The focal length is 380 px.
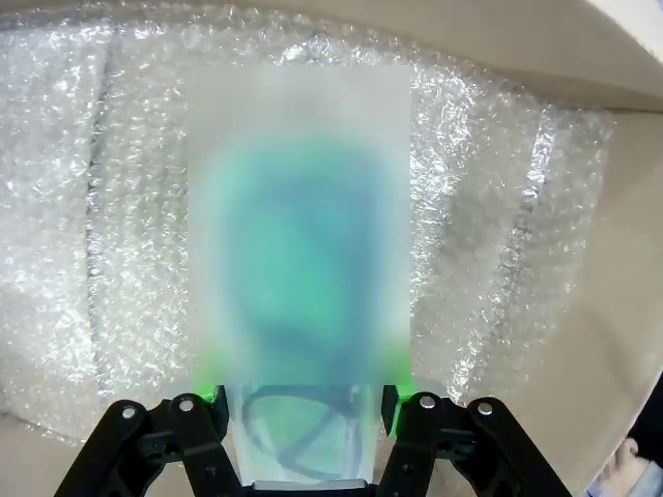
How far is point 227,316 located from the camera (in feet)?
0.375

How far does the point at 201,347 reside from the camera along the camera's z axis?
0.171m

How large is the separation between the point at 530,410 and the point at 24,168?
10.82 inches

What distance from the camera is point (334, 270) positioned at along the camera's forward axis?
0.111 m

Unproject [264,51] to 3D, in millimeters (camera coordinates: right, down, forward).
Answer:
(-27, -81, 132)

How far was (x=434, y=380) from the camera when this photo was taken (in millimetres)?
197

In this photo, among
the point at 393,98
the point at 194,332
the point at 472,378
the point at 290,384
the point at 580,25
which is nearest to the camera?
the point at 580,25

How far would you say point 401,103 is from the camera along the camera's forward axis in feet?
0.469

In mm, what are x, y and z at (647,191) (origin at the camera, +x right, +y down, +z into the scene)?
(129, -27, 113)

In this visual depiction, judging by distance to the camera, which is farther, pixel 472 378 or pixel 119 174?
pixel 472 378

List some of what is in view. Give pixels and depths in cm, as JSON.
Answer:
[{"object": "mint-green case", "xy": [299, 311], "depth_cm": 11.4}]

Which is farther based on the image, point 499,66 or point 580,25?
point 499,66

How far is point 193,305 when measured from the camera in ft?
0.538

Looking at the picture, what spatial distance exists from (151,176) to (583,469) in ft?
0.754

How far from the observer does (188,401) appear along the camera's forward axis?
99mm

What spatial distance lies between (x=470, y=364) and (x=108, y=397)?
204mm

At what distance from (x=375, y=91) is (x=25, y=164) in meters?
0.162

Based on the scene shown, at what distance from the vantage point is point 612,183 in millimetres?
131
